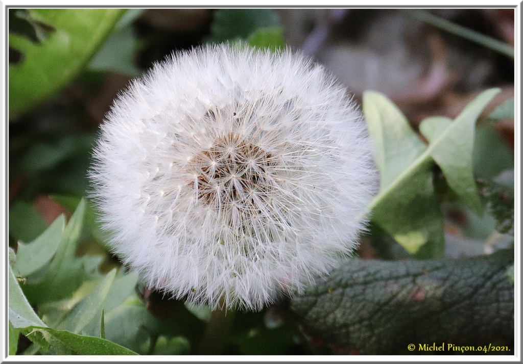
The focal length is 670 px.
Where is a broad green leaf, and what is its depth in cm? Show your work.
Position in the image: (408, 304)
Opposite edges: (290, 315), (514, 295)
Size in the image = √((514 − 290)² + (315 − 295)²) = 225 px
Physical size ≈ 3.8 cm
Distance = focal length × physical size / size in the image = 670 × 3.8 / 225 = 11.3 cm
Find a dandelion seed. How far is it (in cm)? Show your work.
Position in the image: (233, 174)
Opposite edges: (92, 193), (371, 159)
Size in the image = √((371 − 92)² + (193 − 159)²) = 281 px
Physical size ≈ 4.2 cm
Distance = focal length × physical size / size in the image = 670 × 4.2 / 281 = 10.0 cm
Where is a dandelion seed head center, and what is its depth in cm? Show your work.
Position in the image: (232, 173)
Opposite edges: (190, 182), (276, 164)
Size in the image = √((276 − 190)² + (182 − 164)²) = 88 px
Physical size ≈ 1.3 cm
Distance = focal length × physical size / size in the image = 670 × 1.3 / 88 = 9.9 cm
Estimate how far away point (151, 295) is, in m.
0.111
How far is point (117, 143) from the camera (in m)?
0.104
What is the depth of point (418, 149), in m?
0.127
